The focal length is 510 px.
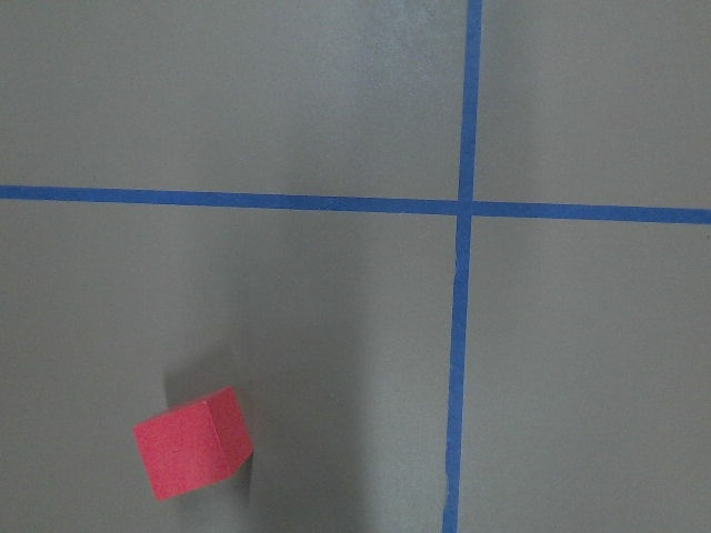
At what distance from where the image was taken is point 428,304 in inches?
14.13

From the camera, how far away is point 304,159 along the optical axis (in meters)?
0.366

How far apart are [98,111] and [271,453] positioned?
0.280 m

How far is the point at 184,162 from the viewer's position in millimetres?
372

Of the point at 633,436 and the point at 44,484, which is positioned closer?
the point at 633,436

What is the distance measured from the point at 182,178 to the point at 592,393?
326 mm

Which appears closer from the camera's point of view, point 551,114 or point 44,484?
point 551,114

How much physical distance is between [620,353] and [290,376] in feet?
0.750

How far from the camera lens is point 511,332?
355mm

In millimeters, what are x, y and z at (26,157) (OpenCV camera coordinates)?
(-246, -80, 381)

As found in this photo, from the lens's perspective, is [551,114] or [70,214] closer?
[551,114]

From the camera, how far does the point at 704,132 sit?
1.136ft

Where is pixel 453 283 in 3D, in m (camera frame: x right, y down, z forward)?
(0.068, 0.013, 0.358)

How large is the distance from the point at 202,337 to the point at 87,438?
0.376 ft

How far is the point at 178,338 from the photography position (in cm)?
37.1

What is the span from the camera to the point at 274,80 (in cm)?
36.8

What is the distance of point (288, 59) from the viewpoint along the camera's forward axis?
1.205 ft

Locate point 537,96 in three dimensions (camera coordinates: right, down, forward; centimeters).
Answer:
(12.5, -11.7, 35.4)

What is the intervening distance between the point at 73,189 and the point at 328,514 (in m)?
0.299

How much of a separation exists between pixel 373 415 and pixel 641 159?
0.838ft

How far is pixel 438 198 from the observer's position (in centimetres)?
35.9
